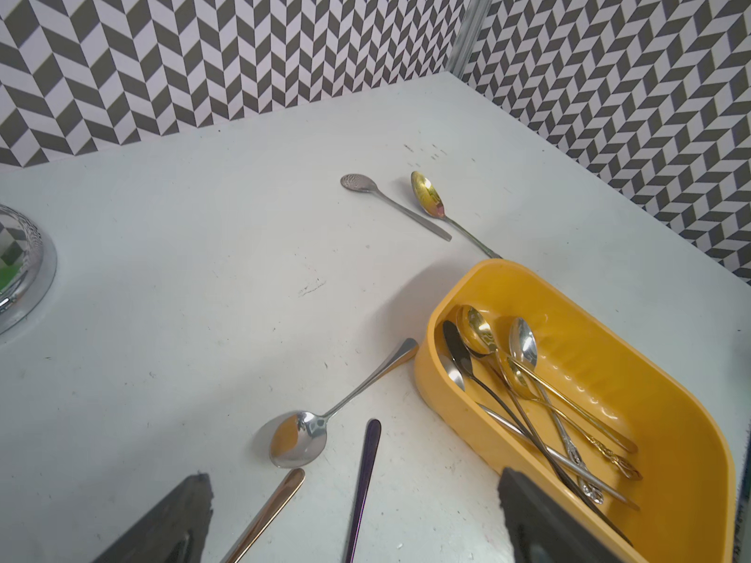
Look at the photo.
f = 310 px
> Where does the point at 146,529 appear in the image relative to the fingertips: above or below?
below
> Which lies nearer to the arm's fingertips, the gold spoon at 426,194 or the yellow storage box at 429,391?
yellow storage box
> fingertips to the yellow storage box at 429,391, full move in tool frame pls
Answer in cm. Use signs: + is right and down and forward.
[+7.5, +9.5, +14.5]
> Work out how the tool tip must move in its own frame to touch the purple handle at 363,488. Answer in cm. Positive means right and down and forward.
[+1.7, +14.3, +9.6]
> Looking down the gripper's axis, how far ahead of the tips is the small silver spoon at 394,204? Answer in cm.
38.4
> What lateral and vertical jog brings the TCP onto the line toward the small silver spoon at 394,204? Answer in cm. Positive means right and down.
[+7.5, -0.4]
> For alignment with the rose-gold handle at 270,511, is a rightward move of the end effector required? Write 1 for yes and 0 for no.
0
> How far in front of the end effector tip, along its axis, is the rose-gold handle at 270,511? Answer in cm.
7.8
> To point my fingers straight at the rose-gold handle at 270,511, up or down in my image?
down
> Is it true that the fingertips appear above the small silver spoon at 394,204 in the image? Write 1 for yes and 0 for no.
0
